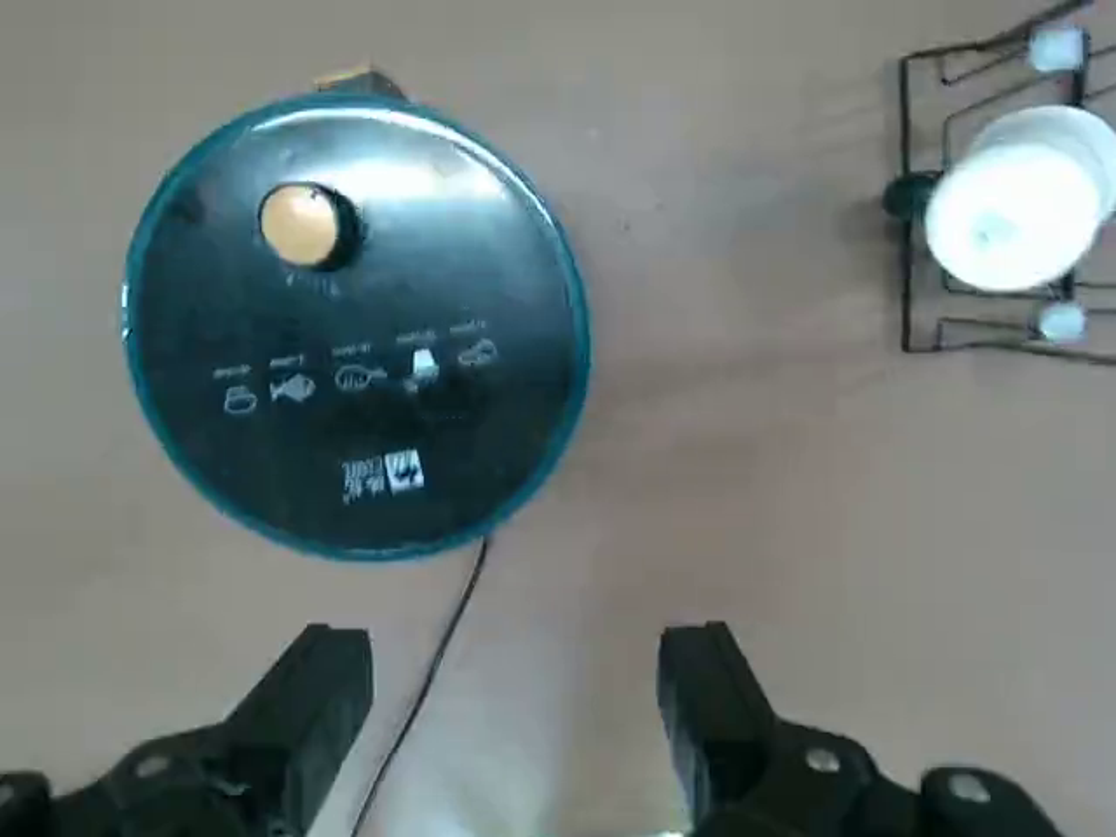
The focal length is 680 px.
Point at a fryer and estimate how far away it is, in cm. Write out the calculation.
Position in the image: (360, 330)
Opposite edges: (186, 157), (527, 497)
Size in the image = √((527 − 186)² + (497 − 157)²) = 482 px
Actual size ≈ 20.8 cm
Distance from the camera = focal length × actual size / size in the image = 680 × 20.8 / 482 = 29.3 cm
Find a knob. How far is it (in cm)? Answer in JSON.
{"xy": [300, 225], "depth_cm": 26.8}
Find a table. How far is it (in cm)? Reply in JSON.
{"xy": [785, 454], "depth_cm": 58.0}
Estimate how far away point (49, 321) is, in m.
0.558
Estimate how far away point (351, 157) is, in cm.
28.0
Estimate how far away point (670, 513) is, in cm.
59.4
